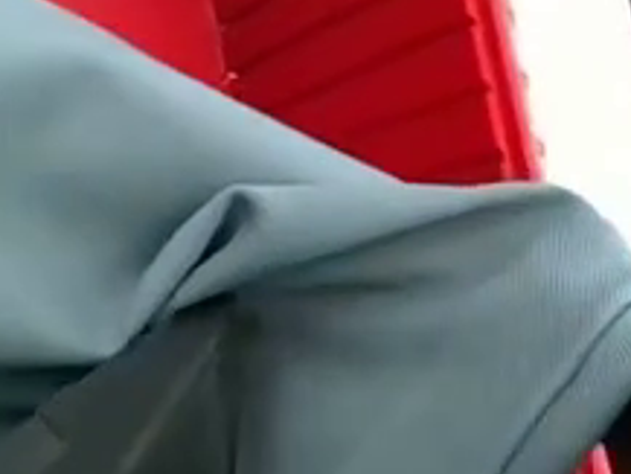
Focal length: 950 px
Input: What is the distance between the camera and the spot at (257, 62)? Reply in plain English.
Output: That's 55.6 centimeters.
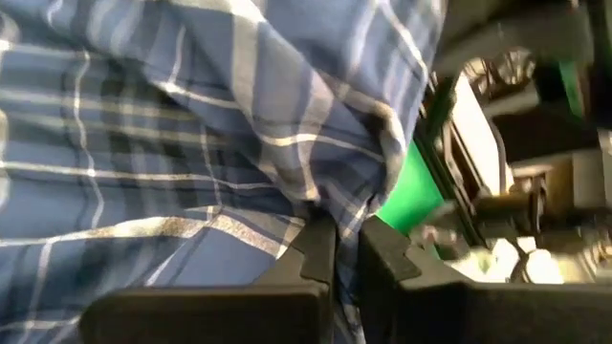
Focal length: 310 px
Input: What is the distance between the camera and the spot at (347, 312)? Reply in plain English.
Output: That's 9.0 centimeters.
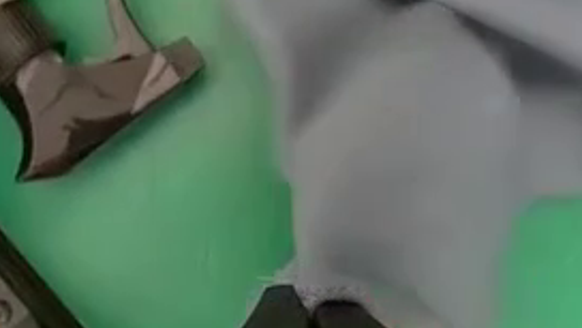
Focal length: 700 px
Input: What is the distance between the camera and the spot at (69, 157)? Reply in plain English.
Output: That's 23.9 centimeters.
